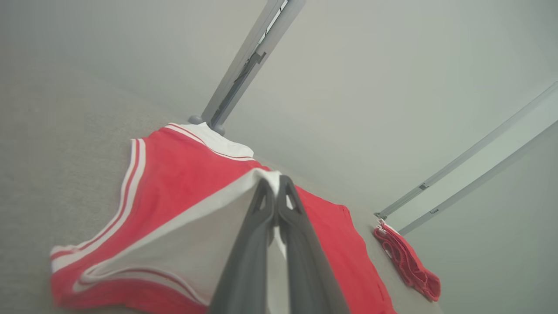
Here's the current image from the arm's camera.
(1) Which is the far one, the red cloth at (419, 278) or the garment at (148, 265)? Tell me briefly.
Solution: Probably the red cloth.
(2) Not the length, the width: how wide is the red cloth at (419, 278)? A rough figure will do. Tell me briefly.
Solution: I'd say 48 mm.
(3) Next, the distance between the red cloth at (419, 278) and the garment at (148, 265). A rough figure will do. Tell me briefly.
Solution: 501 mm
